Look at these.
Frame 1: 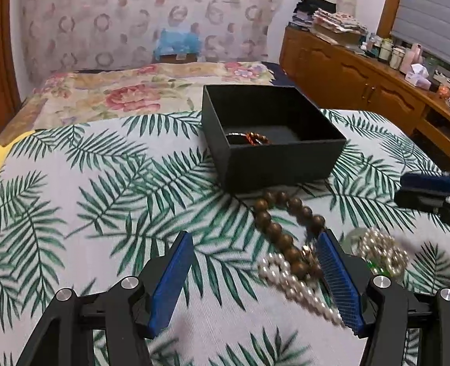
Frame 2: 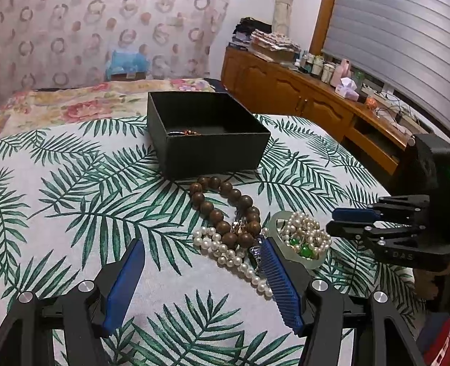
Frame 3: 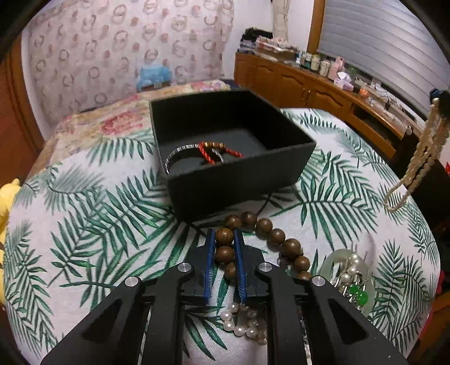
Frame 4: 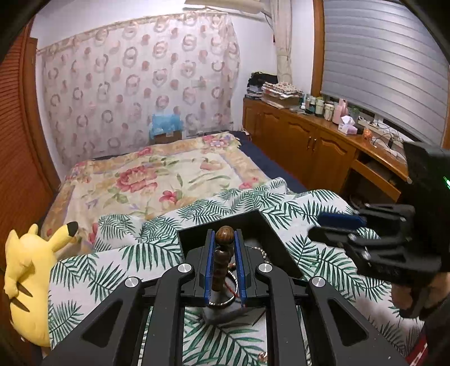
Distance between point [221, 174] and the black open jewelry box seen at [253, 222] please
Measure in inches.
28.0
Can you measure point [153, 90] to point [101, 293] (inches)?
74.4
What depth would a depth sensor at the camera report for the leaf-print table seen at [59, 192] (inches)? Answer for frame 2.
7.4
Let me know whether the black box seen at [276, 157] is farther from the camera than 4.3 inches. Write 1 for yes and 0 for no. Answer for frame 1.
1
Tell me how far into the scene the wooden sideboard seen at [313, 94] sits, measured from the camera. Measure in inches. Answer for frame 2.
52.0
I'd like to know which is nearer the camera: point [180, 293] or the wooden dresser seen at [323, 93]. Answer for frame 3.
point [180, 293]
